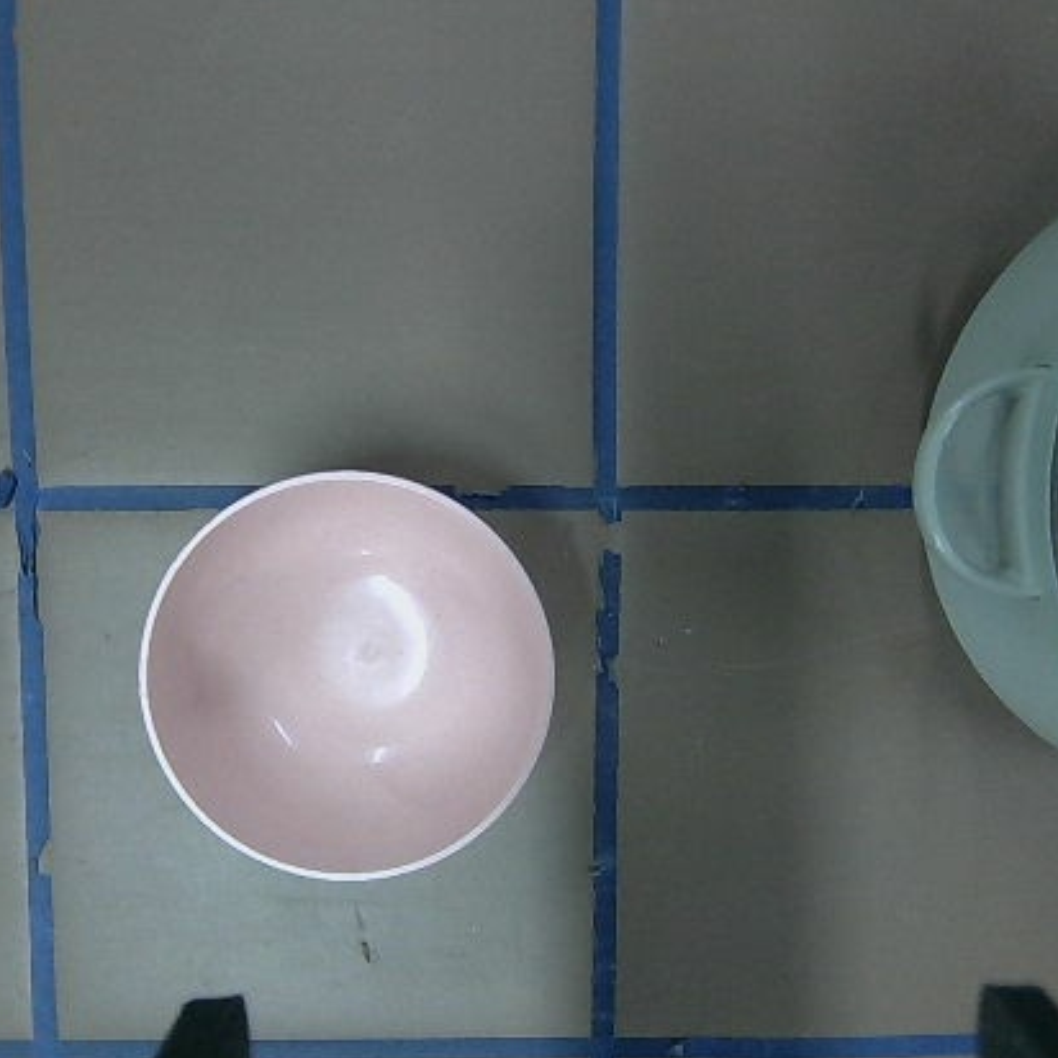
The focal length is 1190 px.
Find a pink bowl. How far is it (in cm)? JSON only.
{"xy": [347, 643], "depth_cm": 48.7}
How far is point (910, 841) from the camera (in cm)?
50.5
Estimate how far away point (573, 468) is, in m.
0.488
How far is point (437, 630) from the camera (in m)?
0.486
